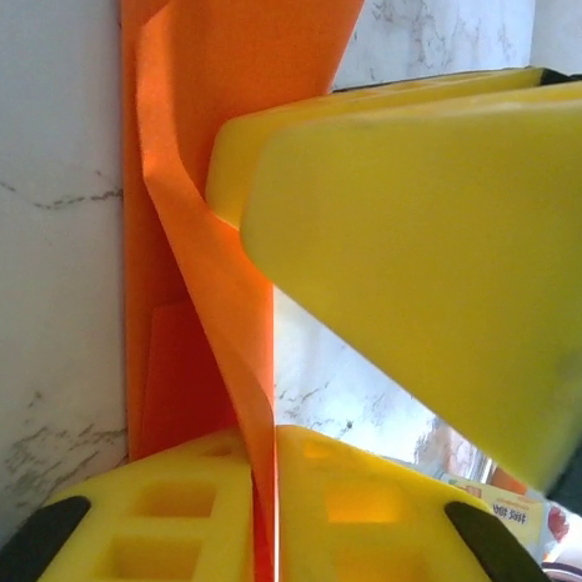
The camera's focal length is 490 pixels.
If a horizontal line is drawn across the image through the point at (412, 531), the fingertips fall above it.
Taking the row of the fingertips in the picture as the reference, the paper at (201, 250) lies above it.
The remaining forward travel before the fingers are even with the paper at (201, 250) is 0.7 centimeters.
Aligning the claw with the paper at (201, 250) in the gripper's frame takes 1.1 centimeters to the left and 3.9 centimeters up.
